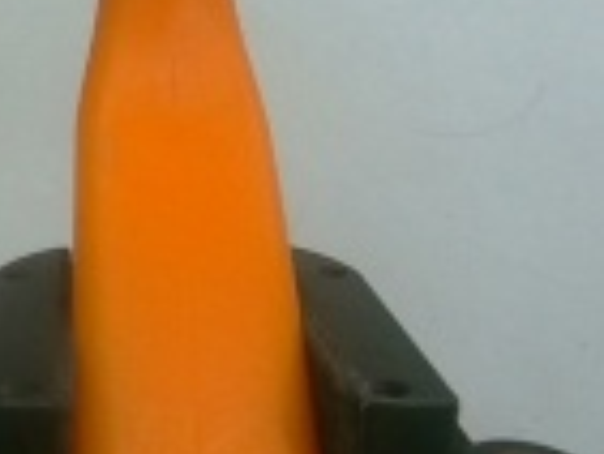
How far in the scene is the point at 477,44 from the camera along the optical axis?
1.040ft

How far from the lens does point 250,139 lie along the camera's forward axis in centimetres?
10.6

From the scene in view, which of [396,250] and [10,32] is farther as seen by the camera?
[10,32]

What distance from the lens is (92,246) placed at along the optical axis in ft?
0.30

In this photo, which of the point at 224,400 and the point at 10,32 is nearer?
the point at 224,400

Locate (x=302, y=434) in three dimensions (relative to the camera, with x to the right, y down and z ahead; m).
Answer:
(0.000, 0.018, 0.084)

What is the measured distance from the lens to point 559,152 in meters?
0.29

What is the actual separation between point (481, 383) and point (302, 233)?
0.198 feet

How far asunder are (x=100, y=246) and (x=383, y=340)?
29 millimetres

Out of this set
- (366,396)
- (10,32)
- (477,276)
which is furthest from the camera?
(10,32)

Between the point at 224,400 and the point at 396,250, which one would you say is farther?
the point at 396,250

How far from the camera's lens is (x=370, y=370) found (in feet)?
0.27

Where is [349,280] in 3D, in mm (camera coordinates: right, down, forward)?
(4, 6, 102)

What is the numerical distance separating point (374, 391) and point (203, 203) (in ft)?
0.09

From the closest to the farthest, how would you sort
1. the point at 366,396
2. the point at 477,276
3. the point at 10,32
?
1. the point at 366,396
2. the point at 477,276
3. the point at 10,32

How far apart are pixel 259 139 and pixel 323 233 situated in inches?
6.02

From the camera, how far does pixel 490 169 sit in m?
0.28

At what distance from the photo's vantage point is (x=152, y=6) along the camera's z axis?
11.7cm

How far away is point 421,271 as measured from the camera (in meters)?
0.25

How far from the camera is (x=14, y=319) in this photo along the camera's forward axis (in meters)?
0.09

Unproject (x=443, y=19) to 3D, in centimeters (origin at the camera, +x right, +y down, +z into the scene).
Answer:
(4.3, -6.7, 32.5)

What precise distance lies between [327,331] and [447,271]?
6.66 inches

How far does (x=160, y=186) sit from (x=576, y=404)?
0.16 metres
